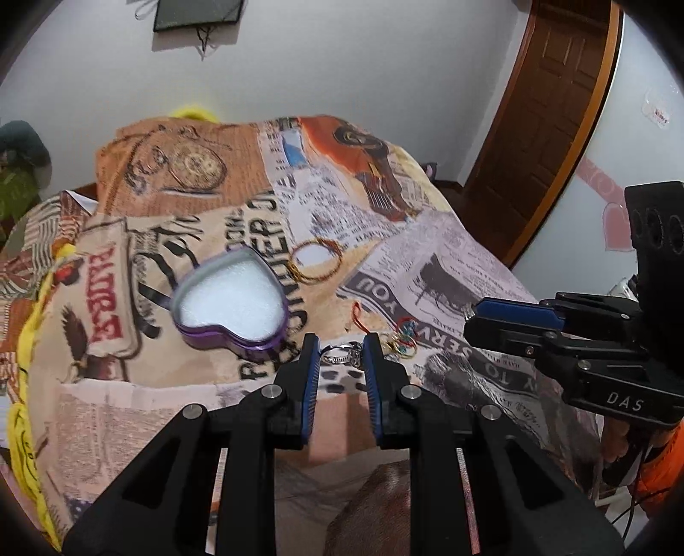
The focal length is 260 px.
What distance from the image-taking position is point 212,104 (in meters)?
0.97

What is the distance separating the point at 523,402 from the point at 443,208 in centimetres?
49.7

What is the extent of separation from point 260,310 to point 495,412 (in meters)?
0.18

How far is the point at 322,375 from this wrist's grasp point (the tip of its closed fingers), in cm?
5.1

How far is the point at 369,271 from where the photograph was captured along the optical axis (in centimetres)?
25.1

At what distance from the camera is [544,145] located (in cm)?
125.7

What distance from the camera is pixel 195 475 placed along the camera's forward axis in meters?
0.04

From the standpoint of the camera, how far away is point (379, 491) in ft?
0.35

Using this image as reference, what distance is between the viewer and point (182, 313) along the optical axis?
0.19 metres

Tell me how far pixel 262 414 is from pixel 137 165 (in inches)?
20.13

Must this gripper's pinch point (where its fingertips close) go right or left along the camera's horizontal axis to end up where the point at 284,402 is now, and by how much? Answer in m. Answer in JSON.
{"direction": "left", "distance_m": 0.018}

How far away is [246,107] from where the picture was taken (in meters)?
1.06

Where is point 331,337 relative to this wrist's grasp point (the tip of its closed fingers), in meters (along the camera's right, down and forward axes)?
(-0.008, 0.012, 0.064)

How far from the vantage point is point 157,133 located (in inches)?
14.87

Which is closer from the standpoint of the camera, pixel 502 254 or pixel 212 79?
pixel 212 79

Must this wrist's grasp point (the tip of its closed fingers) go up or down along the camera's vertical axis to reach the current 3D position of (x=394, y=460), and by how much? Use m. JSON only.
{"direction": "down", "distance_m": 0.071}

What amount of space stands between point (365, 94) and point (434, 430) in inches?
63.52

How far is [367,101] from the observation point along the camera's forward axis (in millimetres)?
1290

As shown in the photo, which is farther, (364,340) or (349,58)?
(349,58)

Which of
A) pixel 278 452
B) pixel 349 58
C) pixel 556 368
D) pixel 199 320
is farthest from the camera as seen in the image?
pixel 349 58

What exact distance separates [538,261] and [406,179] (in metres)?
0.92

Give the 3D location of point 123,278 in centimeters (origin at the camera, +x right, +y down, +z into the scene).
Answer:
(-22.3, 0.3, 19.9)

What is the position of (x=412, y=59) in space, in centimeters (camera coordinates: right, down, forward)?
(41.6, -129.5, 113.4)

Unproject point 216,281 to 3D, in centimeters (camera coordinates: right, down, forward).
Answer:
(-11.4, 0.5, 21.8)

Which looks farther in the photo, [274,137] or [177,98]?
[177,98]

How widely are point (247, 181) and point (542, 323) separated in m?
0.54

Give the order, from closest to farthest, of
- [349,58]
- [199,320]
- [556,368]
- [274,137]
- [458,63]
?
[556,368], [199,320], [274,137], [349,58], [458,63]
